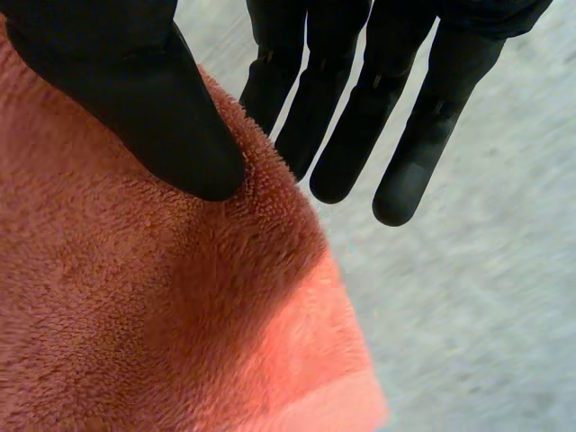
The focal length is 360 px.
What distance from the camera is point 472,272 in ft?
1.642

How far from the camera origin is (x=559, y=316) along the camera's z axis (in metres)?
0.481

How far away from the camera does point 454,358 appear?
1.688 ft

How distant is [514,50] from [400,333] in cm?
42.6

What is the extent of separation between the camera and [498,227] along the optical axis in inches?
19.29

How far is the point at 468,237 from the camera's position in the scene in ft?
1.637

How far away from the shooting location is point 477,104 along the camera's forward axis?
48.8 centimetres

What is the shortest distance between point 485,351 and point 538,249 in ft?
0.531

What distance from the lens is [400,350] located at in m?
0.528

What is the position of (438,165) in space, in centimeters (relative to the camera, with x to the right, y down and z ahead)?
(21.9, -6.8, 50.3)

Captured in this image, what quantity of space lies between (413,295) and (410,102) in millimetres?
280

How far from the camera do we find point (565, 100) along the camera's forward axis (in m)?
0.466

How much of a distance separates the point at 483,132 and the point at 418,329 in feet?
0.973

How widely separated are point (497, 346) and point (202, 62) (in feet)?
2.038

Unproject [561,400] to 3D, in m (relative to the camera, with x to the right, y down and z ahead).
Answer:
(0.385, 0.261, 0.491)

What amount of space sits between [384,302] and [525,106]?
0.334 meters

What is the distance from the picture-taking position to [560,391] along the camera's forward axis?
0.490 meters

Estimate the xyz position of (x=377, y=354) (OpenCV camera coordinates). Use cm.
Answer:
(14.0, 21.3, 53.3)
